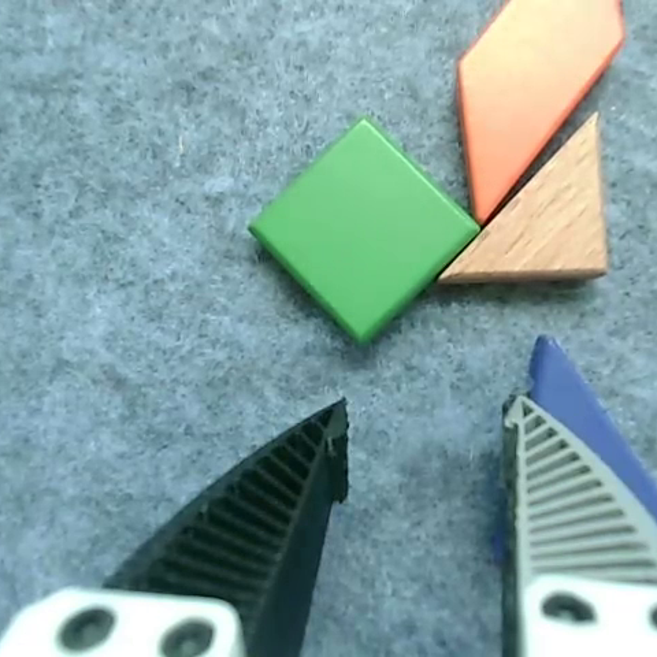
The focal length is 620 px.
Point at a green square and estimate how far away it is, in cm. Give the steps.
Position in the image: (363, 229)
Edges: (305, 171), (422, 288)
Apparent size = sqrt((422 - 305)^2 + (288 - 171)^2) = 165 px
Real size: about 3.5 cm
Distance = focal length * real size / apparent size = 620 * 3.5 / 165 = 13.2 cm
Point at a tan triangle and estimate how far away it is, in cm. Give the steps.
Position in the image: (548, 236)
Edges: (516, 196), (599, 275)
Apparent size = sqrt((599 - 516)^2 + (275 - 196)^2) = 115 px
Real size: about 2.4 cm
Distance = focal length * real size / apparent size = 620 * 2.4 / 115 = 12.9 cm
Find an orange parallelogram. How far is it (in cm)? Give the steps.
Position in the image: (545, 51)
Edges: (469, 49), (561, 121)
Apparent size = sqrt((561 - 469)^2 + (121 - 49)^2) = 117 px
Real size: about 2.5 cm
Distance = focal length * real size / apparent size = 620 * 2.5 / 117 = 13.2 cm
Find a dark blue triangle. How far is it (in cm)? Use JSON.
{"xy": [560, 390], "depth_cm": 12.4}
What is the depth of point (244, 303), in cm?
13.7
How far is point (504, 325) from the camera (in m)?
0.135
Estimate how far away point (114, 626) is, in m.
0.071
